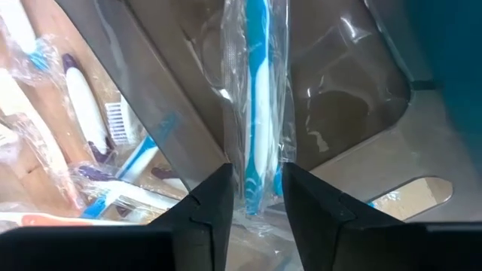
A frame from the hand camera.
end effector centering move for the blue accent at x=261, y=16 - left by 0.0 cm, up by 6.7 cm
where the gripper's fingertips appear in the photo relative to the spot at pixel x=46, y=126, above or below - below
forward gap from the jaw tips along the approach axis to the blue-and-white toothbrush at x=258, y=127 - 2.0 cm
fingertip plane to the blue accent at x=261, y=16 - 3.2 cm
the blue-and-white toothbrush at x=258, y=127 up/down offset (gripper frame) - up by 1.5 cm
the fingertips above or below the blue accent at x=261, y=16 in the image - below
